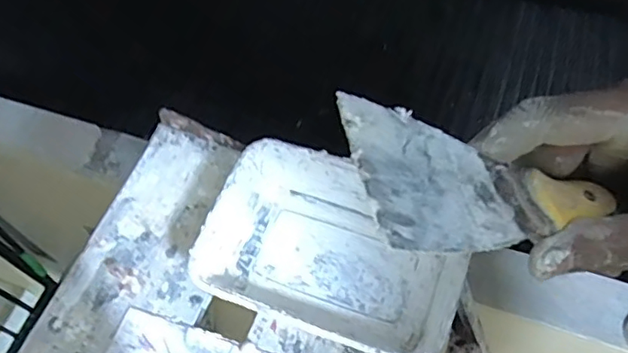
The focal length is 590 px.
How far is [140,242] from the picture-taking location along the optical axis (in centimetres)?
44.6

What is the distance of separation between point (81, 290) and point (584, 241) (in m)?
0.34

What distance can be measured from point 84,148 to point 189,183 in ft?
3.61

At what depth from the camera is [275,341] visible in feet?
1.32

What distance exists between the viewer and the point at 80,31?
161.1 centimetres

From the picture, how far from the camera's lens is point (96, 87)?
5.341 ft

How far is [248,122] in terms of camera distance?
1.57 m

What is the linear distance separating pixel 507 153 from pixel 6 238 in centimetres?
220.5

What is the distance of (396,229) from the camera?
18.0 cm

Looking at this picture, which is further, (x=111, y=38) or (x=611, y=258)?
(x=111, y=38)

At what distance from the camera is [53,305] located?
42.8 cm

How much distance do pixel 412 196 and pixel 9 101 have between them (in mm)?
1604

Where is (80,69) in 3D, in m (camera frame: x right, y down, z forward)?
(-0.637, -0.293, 1.627)

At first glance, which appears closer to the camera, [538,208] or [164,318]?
[538,208]

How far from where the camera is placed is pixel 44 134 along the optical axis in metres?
1.51

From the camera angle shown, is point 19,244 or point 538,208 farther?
point 19,244

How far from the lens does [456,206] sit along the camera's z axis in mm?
207

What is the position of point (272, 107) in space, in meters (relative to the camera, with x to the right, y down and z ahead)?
(-0.105, -0.178, 1.514)

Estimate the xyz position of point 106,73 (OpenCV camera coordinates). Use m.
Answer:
(-0.564, -0.281, 1.617)

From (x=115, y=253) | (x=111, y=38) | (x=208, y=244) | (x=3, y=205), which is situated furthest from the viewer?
(x=3, y=205)

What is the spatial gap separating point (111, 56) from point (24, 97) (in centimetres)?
26.5

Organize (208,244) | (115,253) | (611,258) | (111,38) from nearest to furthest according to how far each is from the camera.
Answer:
(611,258) < (208,244) < (115,253) < (111,38)

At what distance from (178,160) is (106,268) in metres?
0.10
